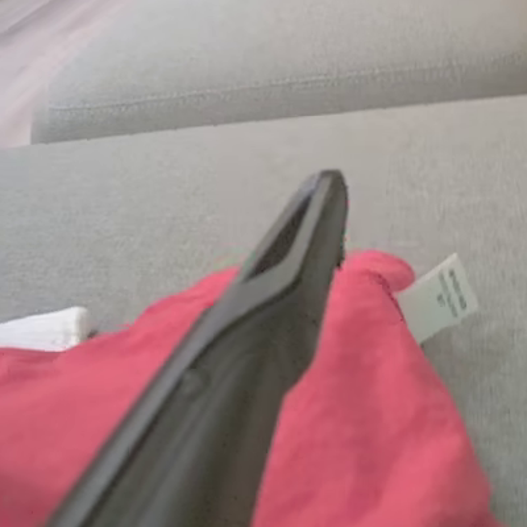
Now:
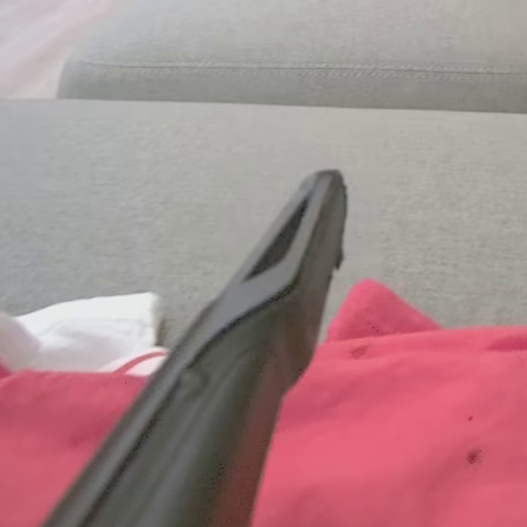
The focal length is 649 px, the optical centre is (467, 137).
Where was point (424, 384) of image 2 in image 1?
[380, 334]
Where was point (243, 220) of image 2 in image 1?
[213, 227]
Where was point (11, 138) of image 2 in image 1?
out of view
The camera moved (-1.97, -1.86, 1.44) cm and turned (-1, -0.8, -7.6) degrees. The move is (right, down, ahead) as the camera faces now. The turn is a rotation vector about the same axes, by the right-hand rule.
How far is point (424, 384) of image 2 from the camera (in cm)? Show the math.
Match in image 1: (380, 334)
Lens distortion: small
Without the rotation = (380, 334) rotated by (1, 0.8, 7.6) degrees = (365, 309)
Parallax in y = 309 - 384 = -75 px
Pixels from centre = 309 - 137 = 172 px
Depth = (focal length * move down - pixels from centre * move ahead) / parallax = (649 * (-1.86) - 172 * 1.44) / (-75) = (-1207.14 - 247.68) / (-75) = -1454.82 / (-75) = 19.4 cm
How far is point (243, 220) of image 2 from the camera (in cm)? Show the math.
Match in image 1: (213, 227)
Lens distortion: small
Without the rotation = (213, 227) rotated by (1, 0.8, 7.6) degrees = (215, 182)
Parallax in y = 182 - 220 = -38 px
Pixels from centre = 182 - 137 = 45 px
Depth = (focal length * move down - pixels from centre * move ahead) / parallax = (649 * (-1.86) - 45 * 1.44) / (-38) = (-1207.14 - 64.8) / (-38) = -1271.94 / (-38) = 33.5 cm
